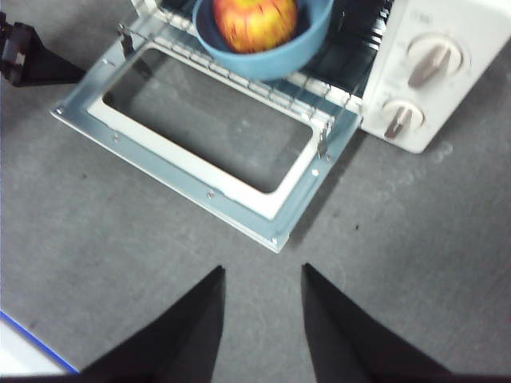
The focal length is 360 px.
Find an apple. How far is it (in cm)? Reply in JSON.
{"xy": [252, 25], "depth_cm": 29.2}
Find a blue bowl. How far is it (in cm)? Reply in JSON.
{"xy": [272, 64], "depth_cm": 28.7}
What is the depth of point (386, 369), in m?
0.066
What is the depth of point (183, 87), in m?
0.441
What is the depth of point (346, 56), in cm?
42.3
